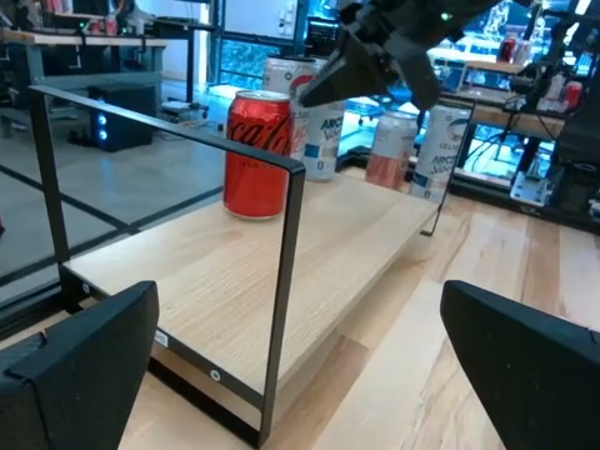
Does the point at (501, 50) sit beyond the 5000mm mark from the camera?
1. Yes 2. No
2
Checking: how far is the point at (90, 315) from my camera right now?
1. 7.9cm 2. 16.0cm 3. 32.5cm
1
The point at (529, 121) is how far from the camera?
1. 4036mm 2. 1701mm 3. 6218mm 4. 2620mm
2
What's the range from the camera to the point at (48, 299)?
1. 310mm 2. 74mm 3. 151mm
1
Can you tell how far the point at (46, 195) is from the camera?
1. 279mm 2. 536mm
1
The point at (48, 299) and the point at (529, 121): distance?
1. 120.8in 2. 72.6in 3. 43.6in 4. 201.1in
2
